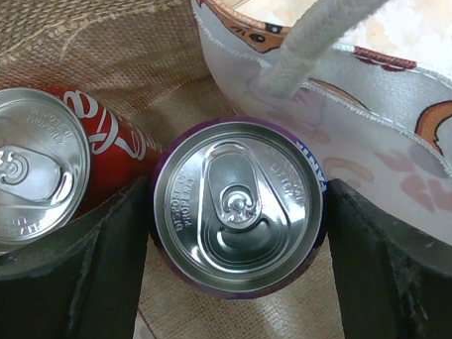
the purple can at pixel (240, 185) how wide
Roughly is fine. Use a full sentence. Answer: The physical width of the purple can at pixel (240, 185) comes out to 55 mm.
What distance separates the red can at pixel (126, 154) from the camera? Roughly is fine. Use a full sentence. Answer: The distance from the camera to the red can at pixel (126, 154) is 135 mm.
Find the distance between the canvas bag at pixel (97, 22) and the camera. Roughly is fine. Use a full sentence. Answer: The canvas bag at pixel (97, 22) is at a depth of 117 mm.
